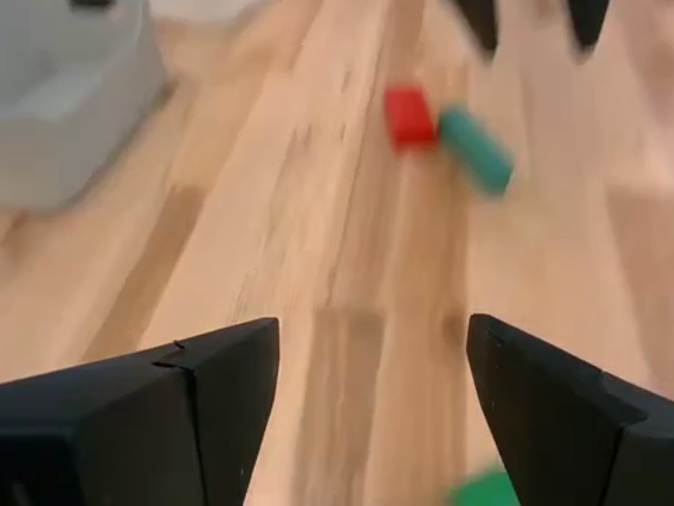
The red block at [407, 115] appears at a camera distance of 33.9 centimeters.
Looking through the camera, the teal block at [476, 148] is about 30.0 centimeters away.
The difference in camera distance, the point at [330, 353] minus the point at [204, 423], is 17.7 centimeters.
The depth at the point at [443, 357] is 23.5 centimeters.
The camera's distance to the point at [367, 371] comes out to 23.3 centimeters.
